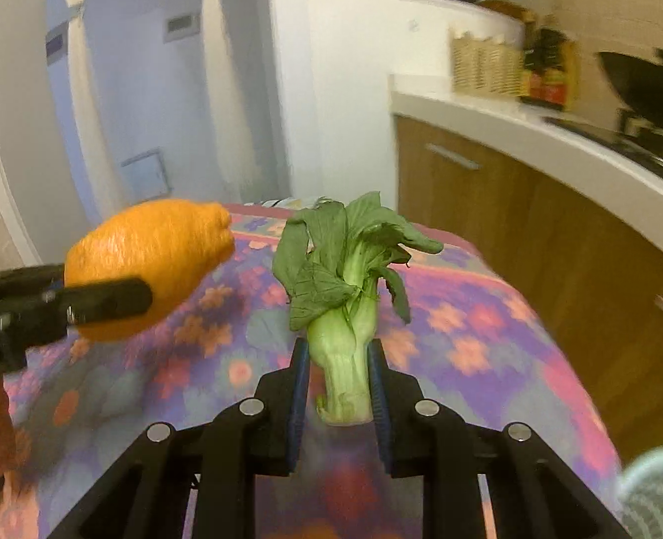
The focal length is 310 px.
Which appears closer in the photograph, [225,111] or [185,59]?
[225,111]

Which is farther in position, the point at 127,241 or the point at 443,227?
the point at 443,227

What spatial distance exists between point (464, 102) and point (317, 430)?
53.4 centimetres

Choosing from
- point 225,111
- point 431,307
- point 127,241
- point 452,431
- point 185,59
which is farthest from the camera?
point 185,59

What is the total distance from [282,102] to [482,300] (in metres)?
0.54

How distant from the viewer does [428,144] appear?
542mm

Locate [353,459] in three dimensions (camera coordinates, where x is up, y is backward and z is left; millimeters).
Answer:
(-100, -140, -11)

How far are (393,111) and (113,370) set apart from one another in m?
0.69

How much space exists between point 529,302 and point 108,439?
0.53m

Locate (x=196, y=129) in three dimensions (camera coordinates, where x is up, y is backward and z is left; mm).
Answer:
(915, -1726, 891)

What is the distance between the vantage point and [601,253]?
0.25 meters

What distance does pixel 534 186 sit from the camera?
331 mm

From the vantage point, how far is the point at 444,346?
0.628 feet

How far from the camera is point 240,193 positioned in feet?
3.18

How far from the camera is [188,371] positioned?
0.646ft

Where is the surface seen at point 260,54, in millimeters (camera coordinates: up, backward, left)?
(650, -745, 218)

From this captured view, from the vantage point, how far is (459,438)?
0.06 metres

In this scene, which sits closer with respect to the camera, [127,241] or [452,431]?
[452,431]

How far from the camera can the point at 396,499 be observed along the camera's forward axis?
118mm

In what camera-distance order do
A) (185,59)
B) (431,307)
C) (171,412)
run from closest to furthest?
1. (171,412)
2. (431,307)
3. (185,59)

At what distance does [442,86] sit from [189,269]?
0.72 metres

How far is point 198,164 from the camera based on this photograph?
1.86 m

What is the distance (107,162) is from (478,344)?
110.3cm
